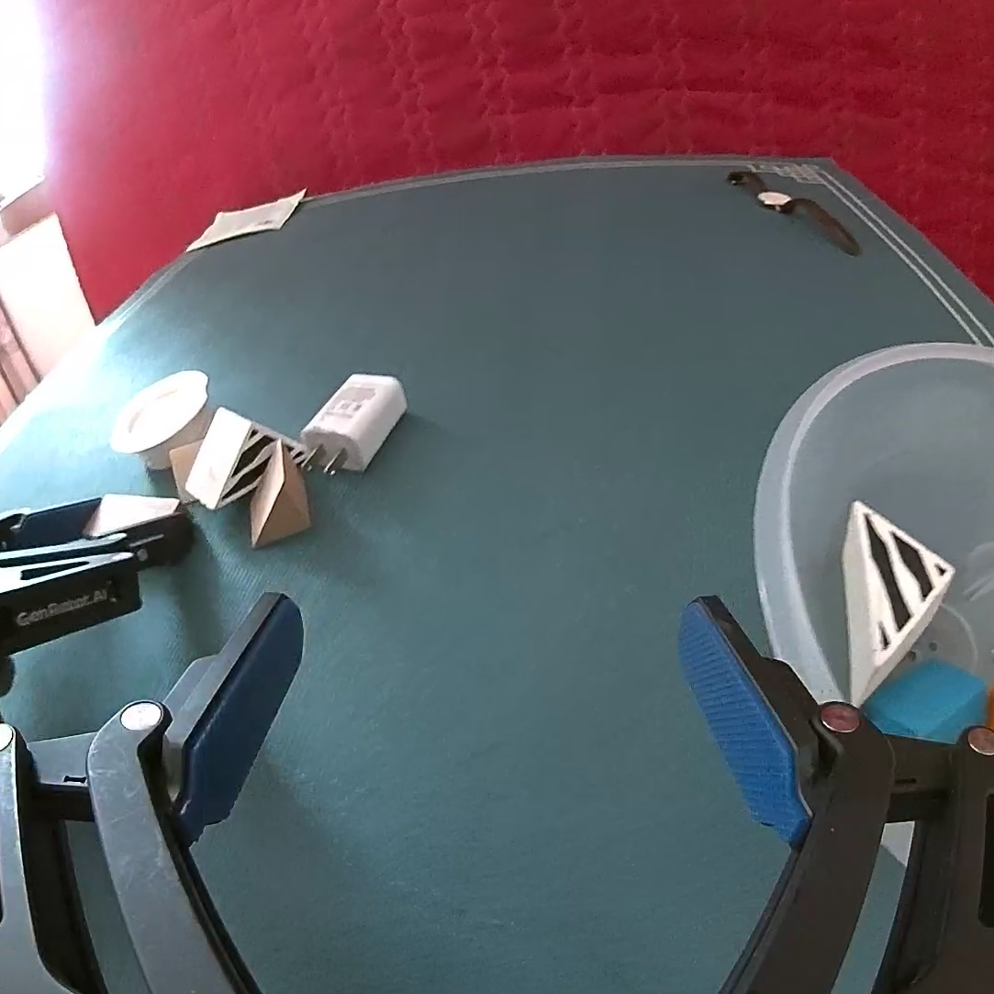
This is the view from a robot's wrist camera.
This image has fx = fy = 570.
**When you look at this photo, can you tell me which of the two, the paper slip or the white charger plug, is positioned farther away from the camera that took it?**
The paper slip

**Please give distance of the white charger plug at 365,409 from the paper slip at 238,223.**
52.3 centimeters

